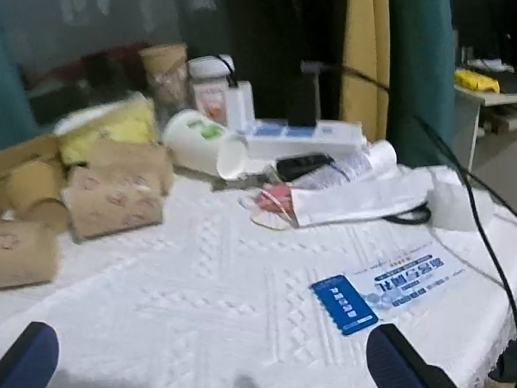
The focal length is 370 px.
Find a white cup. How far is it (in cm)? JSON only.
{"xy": [206, 147], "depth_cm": 39.2}
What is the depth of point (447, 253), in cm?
25.5
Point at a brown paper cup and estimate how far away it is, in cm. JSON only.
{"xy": [0, 255], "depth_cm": 27.4}
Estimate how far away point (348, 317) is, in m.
0.228
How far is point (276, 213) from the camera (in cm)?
34.6
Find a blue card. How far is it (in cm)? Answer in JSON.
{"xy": [342, 301], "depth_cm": 24.0}
